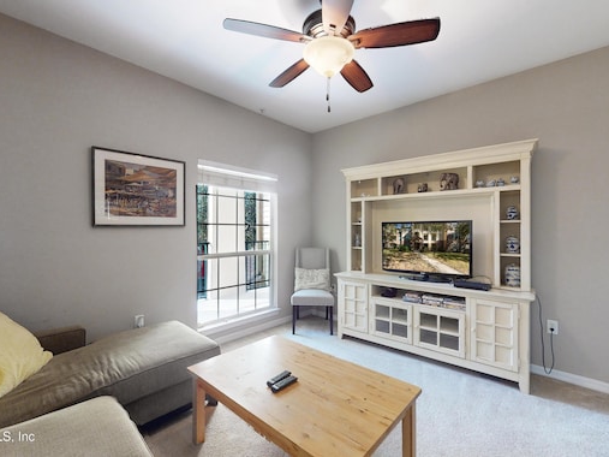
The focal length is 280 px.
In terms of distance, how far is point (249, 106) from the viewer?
331 cm

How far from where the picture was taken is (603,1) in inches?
70.5

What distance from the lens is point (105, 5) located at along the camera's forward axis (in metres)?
1.82

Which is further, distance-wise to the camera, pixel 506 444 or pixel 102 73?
pixel 102 73

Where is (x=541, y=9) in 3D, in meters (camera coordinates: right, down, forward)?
(1.53, -1.42, 1.84)

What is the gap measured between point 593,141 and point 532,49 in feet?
2.91

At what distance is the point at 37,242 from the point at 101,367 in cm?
110

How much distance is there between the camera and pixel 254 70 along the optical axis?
100 inches

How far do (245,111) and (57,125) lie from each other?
1824mm

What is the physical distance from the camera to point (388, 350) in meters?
2.99

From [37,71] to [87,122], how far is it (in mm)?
404

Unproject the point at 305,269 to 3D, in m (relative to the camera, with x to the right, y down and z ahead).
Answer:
(0.01, 0.56, 3.83)

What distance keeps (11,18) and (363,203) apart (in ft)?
10.8

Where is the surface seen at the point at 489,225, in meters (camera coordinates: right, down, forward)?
(1.79, -0.03, 2.75)

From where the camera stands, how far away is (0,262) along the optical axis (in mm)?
1905

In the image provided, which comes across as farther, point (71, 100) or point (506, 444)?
point (71, 100)

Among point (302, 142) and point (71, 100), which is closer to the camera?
point (71, 100)

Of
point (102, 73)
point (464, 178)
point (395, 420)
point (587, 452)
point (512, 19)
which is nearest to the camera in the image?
point (395, 420)

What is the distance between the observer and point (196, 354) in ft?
6.42

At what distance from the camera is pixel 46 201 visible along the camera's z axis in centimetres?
207

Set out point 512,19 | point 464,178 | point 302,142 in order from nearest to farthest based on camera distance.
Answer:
point 512,19
point 464,178
point 302,142

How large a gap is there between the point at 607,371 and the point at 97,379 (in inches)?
142

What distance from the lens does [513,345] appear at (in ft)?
7.47
